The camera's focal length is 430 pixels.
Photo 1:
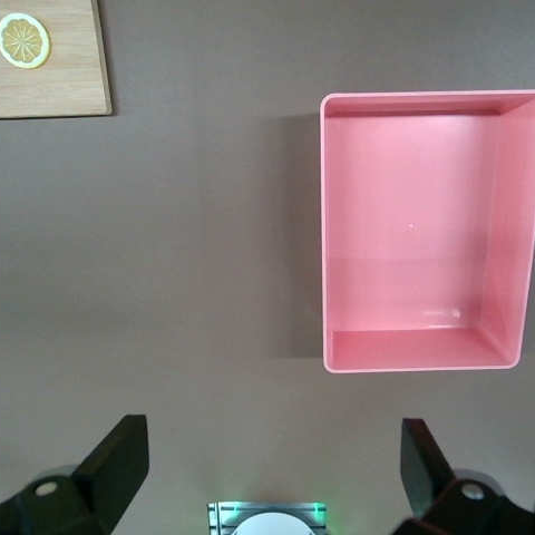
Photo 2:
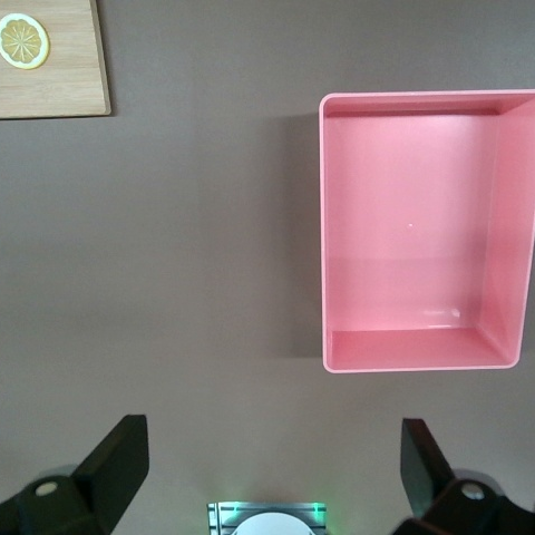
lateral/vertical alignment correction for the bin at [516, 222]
26.4 cm right; 7.5 cm up
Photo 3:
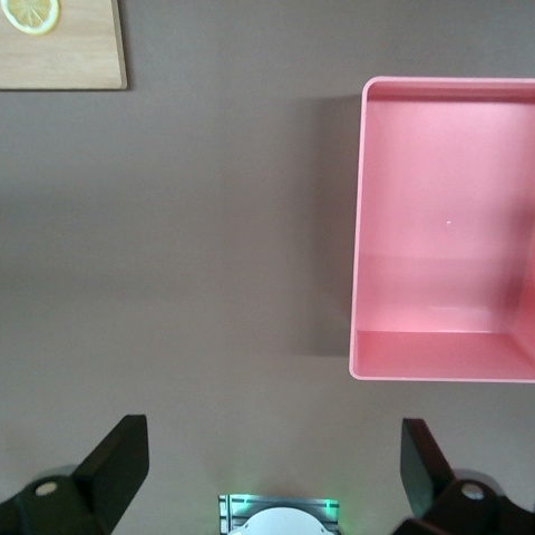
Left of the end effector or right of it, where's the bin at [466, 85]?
right
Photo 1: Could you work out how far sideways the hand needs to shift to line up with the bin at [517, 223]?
26.4 cm right
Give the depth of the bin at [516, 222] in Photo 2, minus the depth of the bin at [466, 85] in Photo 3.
11.3 cm
